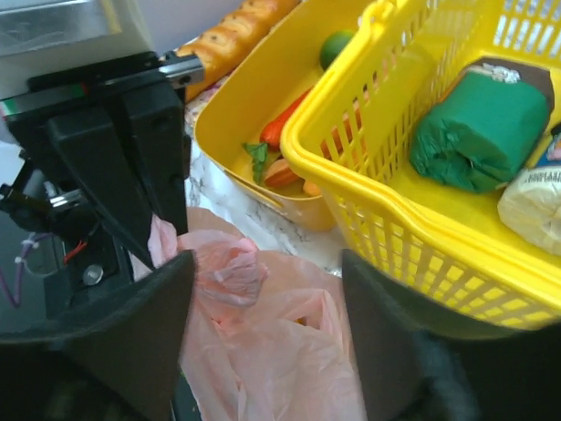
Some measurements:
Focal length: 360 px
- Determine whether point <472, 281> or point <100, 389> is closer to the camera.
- Point <100, 389>
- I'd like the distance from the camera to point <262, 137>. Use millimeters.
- Around 504 millimeters
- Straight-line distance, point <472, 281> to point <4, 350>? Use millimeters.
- Around 280 millimeters
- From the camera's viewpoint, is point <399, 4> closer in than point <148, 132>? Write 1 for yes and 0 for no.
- 0
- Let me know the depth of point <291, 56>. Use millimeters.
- Around 517 millimeters
